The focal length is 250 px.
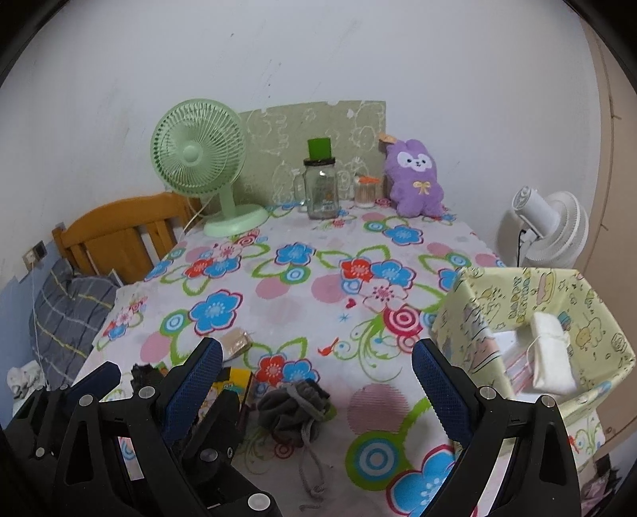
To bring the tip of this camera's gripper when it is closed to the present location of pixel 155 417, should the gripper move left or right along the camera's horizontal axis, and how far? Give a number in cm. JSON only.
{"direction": "left", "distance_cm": 5.4}

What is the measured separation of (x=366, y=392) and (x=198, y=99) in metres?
0.534

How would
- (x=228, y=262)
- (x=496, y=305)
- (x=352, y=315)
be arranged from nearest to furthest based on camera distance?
1. (x=496, y=305)
2. (x=352, y=315)
3. (x=228, y=262)

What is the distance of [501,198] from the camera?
2.047 ft

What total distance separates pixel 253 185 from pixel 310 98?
0.291m

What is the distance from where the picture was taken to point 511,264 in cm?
76.1

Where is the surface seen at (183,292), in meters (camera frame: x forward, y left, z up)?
(0.371, 0.224, -0.034)

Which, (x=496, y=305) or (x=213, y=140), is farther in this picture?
(x=213, y=140)

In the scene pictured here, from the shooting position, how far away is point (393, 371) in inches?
9.00

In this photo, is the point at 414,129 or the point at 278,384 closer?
the point at 278,384

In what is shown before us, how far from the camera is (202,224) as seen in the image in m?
0.634

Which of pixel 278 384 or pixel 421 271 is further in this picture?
pixel 421 271

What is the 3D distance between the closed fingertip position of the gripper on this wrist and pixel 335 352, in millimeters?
139

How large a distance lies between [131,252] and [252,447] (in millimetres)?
893

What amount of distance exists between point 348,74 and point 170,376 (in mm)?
687

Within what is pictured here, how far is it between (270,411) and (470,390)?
0.530ft

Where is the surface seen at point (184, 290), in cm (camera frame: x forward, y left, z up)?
(37.7, 22.5, -3.0)

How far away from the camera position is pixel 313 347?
265 millimetres

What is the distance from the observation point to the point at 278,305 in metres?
0.330

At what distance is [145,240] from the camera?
73.9 centimetres

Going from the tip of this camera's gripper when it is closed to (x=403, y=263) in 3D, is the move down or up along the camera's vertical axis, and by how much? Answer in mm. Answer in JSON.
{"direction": "up", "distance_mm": 51}

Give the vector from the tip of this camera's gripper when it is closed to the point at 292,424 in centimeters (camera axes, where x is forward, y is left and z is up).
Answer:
(4.0, 2.0, -8.5)

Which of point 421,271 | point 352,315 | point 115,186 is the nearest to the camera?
point 352,315

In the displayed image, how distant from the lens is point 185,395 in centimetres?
7.2

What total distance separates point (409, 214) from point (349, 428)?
0.476 m

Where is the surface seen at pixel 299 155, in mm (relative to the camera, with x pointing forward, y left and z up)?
(606, 47, 315)

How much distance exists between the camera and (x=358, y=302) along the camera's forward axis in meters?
0.319
